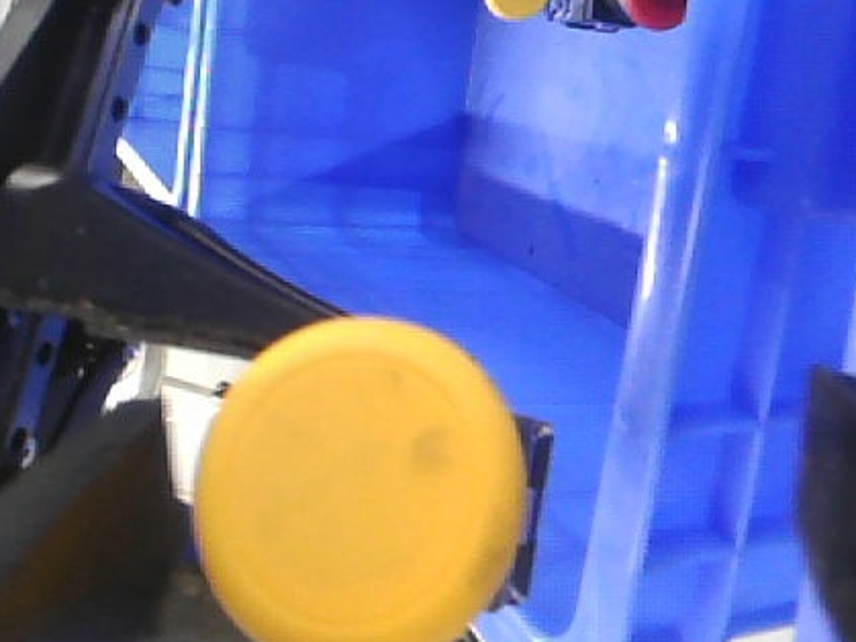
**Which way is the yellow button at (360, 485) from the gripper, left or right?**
Left, judging by the image.

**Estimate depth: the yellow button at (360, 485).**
About 97mm.

